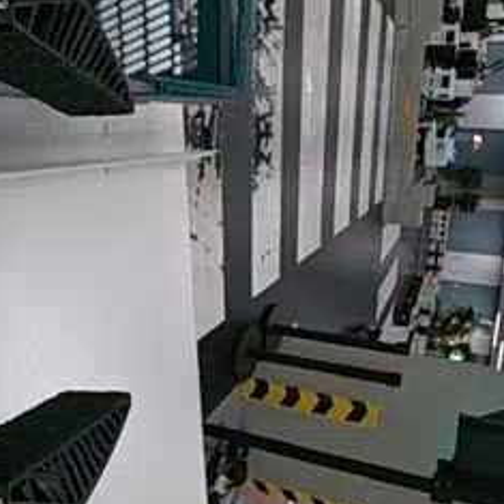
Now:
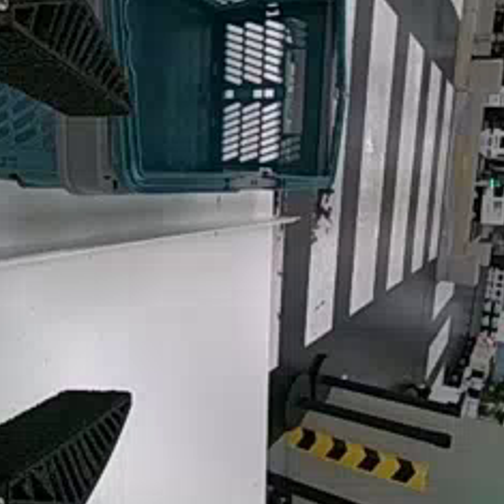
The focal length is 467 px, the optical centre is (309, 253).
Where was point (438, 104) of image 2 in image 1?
[379, 41]
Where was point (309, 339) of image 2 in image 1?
[257, 290]
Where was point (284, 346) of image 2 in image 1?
[230, 298]
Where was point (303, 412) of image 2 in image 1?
[254, 363]
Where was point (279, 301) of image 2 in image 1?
[222, 252]
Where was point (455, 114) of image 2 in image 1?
[397, 52]
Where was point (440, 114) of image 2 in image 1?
[382, 52]
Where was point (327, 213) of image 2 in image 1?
[267, 158]
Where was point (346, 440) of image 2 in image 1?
[299, 387]
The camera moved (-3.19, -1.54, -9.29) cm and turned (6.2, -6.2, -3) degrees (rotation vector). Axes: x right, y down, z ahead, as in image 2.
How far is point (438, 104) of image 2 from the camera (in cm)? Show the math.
Match in image 1: (379, 41)
Lens distortion: small
Corrected for the turn = (379, 41) rotated by (-6.2, 6.2, 3) degrees = (437, 100)
Disparity in y = 100 - 104 = -4 px, too small to triangulate
Depth ≈ 525.0 cm
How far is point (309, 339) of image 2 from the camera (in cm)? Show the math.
Match in image 1: (257, 290)
Lens distortion: small
Corrected for the turn = (257, 290) rotated by (-6.2, 6.2, 3) degrees = (304, 340)
Disparity in x = 304 - 309 = -5 px, too small to triangulate
Depth ≈ 282.5 cm
